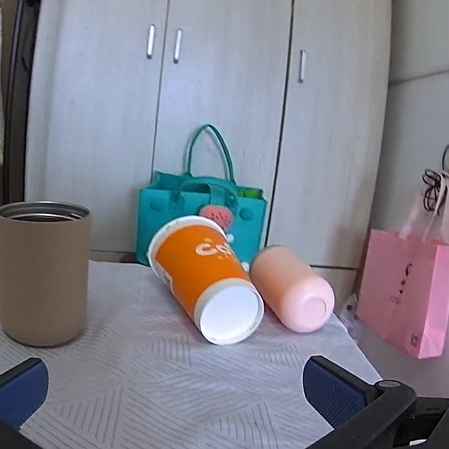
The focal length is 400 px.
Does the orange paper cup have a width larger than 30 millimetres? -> yes
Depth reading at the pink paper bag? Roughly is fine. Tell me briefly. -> Estimated at 823 millimetres.
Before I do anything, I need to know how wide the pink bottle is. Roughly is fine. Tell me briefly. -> Around 56 millimetres, I'd say.
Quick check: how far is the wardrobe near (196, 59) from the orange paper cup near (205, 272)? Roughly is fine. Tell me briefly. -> Roughly 838 millimetres in a straight line.
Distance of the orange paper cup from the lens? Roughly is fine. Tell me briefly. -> Roughly 343 millimetres.
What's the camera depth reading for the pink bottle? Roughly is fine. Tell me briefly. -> It's roughly 357 millimetres from the lens.
